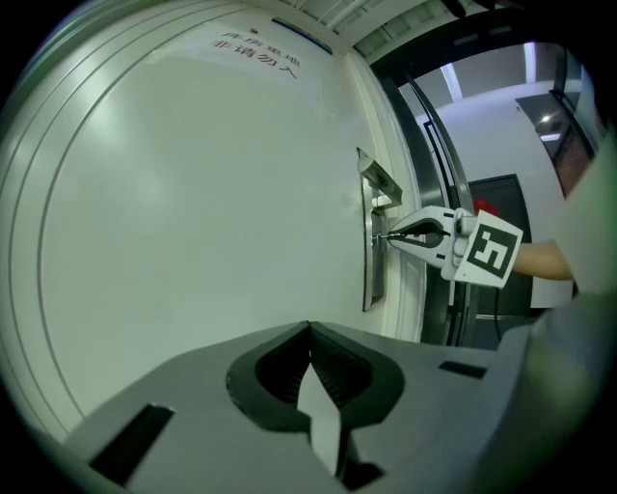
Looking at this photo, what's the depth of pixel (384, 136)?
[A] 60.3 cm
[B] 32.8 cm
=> B
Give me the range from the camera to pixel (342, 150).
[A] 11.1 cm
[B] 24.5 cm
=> B
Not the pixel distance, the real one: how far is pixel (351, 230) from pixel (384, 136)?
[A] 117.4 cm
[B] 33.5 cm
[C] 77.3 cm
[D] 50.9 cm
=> B
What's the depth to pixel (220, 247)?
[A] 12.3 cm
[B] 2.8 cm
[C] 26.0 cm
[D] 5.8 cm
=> A
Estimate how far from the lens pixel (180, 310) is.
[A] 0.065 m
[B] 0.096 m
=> B
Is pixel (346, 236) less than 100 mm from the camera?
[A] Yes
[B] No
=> B
